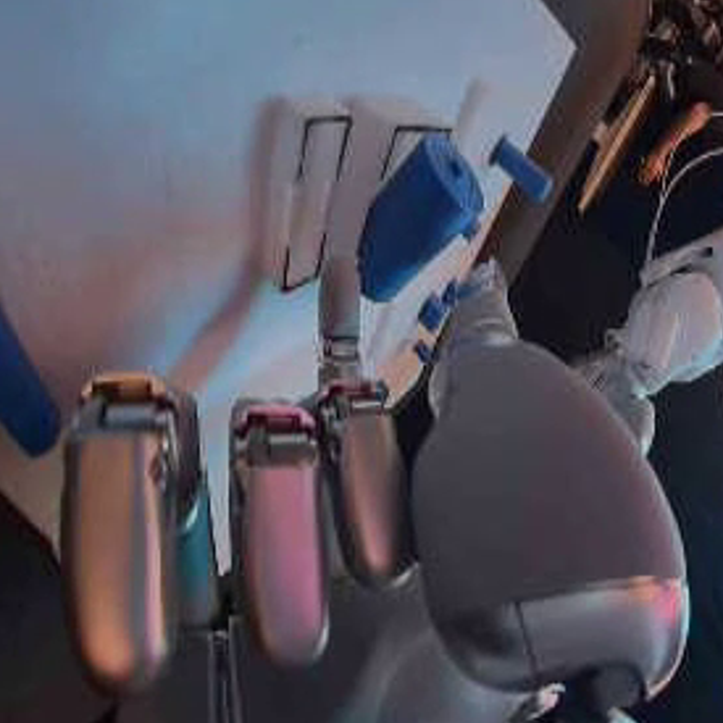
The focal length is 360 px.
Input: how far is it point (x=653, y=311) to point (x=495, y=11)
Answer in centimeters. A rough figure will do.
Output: Point (x=653, y=311) and point (x=495, y=11) sit about 28 centimeters from each other.
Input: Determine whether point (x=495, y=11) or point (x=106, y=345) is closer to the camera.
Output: In the comparison between point (x=495, y=11) and point (x=106, y=345), the closer to the camera is point (x=106, y=345).
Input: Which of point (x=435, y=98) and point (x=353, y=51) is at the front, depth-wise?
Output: Between point (x=353, y=51) and point (x=435, y=98), the nearer to the camera turns out to be point (x=353, y=51).
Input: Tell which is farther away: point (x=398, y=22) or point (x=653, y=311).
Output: Comparing point (x=653, y=311) and point (x=398, y=22), the more distant object is point (x=653, y=311).
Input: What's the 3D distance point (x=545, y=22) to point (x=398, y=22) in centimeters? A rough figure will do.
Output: The vector from point (x=545, y=22) to point (x=398, y=22) has a length of 14 centimeters.
